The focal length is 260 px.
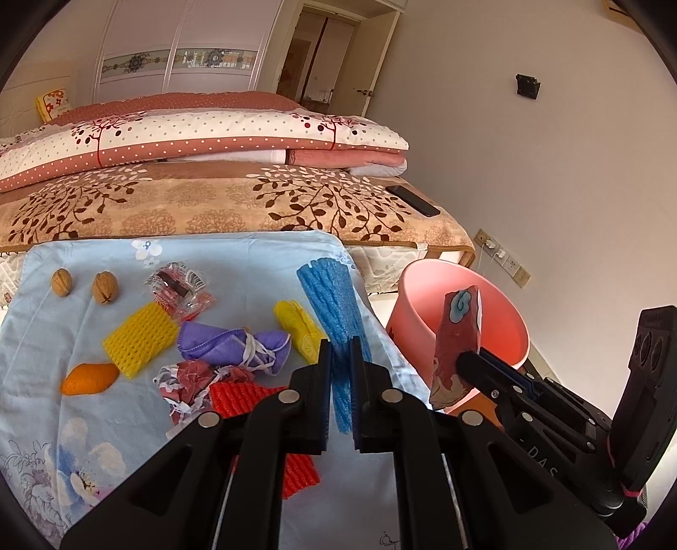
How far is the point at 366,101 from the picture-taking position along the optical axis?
217.0 centimetres

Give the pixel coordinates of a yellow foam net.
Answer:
(141, 338)

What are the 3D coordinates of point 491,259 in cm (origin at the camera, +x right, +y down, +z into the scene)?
(86.6, -11.0, 131.1)

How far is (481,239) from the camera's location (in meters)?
1.356

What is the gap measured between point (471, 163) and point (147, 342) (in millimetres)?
1732

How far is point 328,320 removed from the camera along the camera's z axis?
123 mm

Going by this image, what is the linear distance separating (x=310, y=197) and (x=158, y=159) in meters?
0.414

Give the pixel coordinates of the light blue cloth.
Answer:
(42,338)

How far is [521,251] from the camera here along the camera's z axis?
1135 millimetres

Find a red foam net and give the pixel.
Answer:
(254, 395)

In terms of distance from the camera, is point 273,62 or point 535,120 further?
point 273,62

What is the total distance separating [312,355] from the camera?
0.745 ft

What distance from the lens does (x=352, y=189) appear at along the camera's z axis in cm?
59.5

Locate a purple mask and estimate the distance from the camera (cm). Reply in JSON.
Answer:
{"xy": [232, 347], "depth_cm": 18.9}

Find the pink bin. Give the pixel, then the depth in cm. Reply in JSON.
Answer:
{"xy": [499, 330], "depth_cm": 37.8}

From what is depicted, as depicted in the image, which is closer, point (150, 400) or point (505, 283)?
point (150, 400)

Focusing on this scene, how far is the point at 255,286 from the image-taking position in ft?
1.006

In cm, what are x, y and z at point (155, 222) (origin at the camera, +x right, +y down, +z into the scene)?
(-30.4, -9.3, 34.5)

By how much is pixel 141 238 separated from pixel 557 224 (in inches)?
59.61

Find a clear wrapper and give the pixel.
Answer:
(179, 290)

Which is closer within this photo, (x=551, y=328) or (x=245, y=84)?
(x=551, y=328)

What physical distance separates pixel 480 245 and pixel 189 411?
1563 mm

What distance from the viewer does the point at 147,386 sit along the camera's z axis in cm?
16.8
